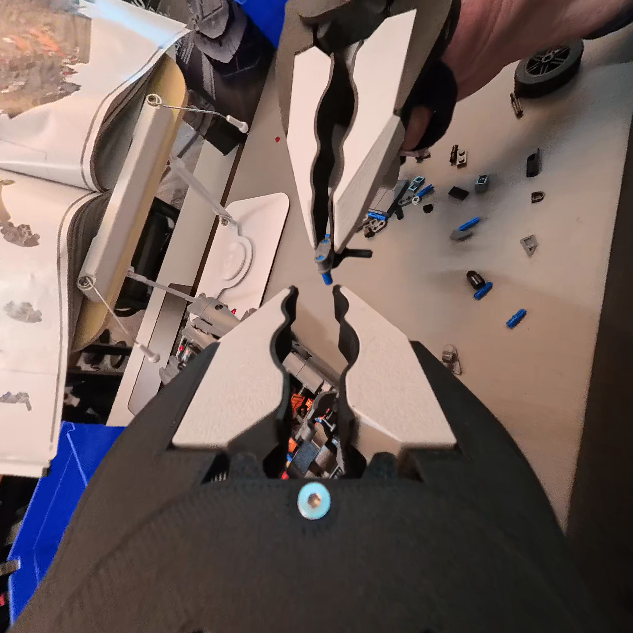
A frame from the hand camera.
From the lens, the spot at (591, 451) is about 15.4 centimetres away.
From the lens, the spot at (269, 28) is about 45.4 centimetres away.
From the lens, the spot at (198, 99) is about 44.0 centimetres away.
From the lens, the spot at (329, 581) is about 4.0 centimetres away.
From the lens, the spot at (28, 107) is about 22.6 centimetres away.
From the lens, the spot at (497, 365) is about 19.8 centimetres away.
